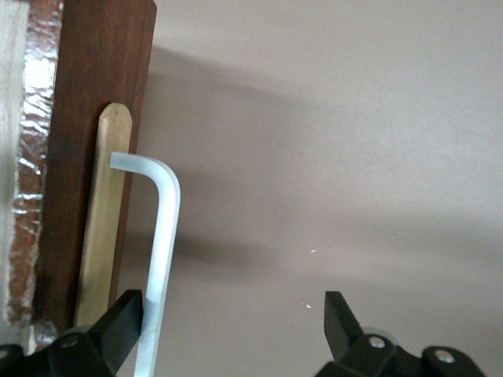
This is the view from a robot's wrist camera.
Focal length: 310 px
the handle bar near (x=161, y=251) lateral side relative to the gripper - left
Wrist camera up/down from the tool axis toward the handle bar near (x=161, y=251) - up
